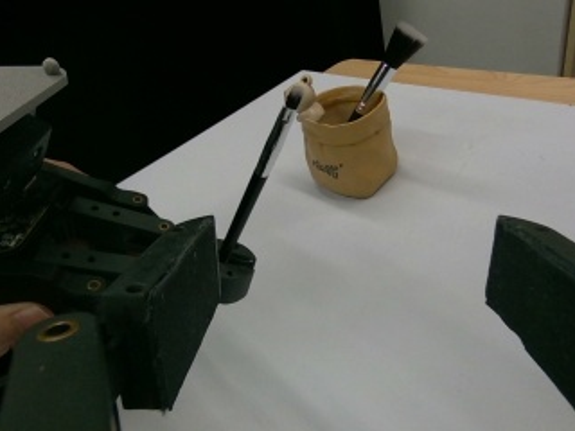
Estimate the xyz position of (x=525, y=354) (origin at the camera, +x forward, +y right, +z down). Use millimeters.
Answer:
(203, 131, 77)

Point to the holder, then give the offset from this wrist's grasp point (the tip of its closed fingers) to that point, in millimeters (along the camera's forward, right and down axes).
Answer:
(347, 148), offset (204, 32, -61)

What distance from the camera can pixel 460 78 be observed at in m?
0.501

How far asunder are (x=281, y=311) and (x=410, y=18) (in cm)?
153.0

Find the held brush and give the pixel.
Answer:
[257,185]

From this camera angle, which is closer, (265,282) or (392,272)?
(392,272)

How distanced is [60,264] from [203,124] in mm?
1032

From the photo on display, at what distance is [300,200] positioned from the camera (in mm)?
376

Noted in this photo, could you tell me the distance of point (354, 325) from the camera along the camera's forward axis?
25.3 cm

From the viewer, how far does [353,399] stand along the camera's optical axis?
21.8cm

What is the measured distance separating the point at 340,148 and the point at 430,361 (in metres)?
0.175

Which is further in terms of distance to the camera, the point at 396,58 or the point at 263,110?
the point at 263,110

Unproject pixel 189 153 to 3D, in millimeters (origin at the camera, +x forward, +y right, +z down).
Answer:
(538, -130, -84)

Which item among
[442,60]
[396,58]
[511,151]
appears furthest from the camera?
[442,60]

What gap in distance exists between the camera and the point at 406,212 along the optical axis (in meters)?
0.317

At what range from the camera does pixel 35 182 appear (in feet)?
0.622

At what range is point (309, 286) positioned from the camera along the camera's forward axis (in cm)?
29.1

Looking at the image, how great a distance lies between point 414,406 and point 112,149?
39.48 inches

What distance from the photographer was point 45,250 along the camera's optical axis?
17.3 centimetres
